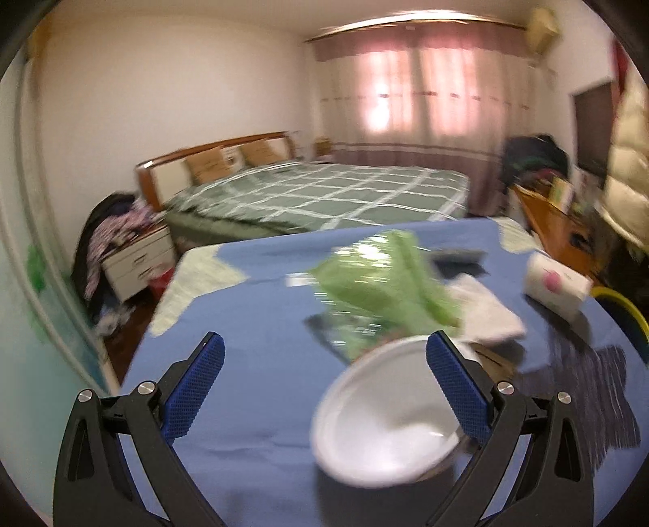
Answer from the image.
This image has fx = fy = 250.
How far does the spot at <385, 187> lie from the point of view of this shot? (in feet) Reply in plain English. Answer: Around 5.0 feet.
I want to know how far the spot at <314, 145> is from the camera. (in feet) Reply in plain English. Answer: It's roughly 11.3 feet from the lens.
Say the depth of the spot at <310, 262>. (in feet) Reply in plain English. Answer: The camera is 1.2 feet from the spot at <310, 262>.
